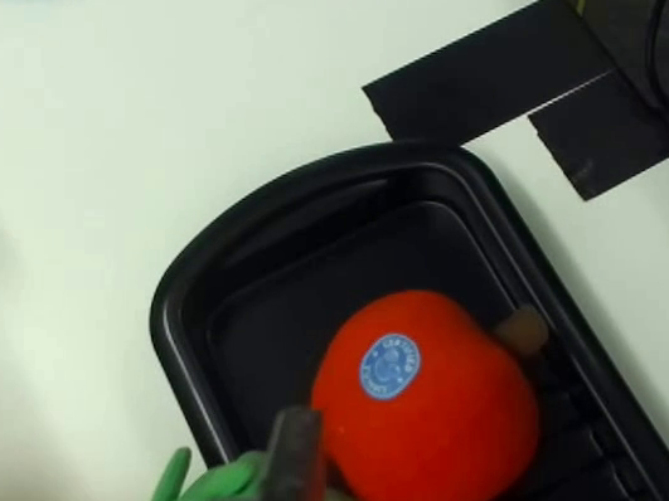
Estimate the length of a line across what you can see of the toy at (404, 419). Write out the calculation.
Physical size ≈ 7.2 cm
Endpoints: (338, 466), (506, 348)
Size in pixels = √((506 − 338)² + (466 − 348)²) = 205 px
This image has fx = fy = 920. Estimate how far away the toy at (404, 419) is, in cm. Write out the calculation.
Distance = focal length × physical size / size in pixels = 920 × 7.2 / 205 = 32.3 cm
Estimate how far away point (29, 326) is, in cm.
40.1
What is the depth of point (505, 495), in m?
0.360
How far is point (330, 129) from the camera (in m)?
0.422
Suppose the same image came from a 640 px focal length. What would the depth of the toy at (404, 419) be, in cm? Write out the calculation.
Distance = focal length × physical size / size in pixels = 640 × 7.2 / 205 = 22.5 cm
